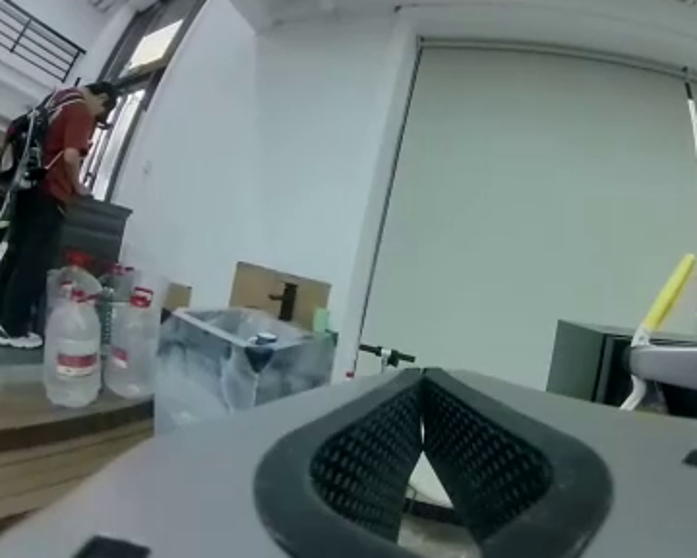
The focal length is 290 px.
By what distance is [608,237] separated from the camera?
1.035 meters

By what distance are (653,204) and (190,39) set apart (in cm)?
371.5

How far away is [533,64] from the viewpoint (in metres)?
1.123

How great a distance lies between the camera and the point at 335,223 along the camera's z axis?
140.6 centimetres

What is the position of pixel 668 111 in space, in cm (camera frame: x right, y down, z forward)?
(172.7, -85.3, 81.0)

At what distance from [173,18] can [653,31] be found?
4953mm

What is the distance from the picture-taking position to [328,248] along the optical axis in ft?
4.663

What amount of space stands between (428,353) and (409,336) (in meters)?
0.128

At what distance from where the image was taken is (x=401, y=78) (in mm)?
1306

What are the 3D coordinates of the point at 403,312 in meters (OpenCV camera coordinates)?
(0.269, 0.174, 1.452)

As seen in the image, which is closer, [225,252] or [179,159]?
[225,252]

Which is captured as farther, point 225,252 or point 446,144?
point 225,252

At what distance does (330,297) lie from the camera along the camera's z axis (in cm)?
138.8

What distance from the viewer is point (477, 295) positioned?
1307 millimetres

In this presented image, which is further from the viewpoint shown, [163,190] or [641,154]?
[163,190]

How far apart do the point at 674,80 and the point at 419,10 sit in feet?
5.370

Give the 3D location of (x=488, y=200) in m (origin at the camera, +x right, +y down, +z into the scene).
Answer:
(0.679, -0.372, 1.268)

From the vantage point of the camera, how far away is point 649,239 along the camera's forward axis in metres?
0.942

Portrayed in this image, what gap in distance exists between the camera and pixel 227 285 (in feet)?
5.499

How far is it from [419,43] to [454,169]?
2.864ft

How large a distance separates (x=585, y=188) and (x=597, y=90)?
61.9 centimetres
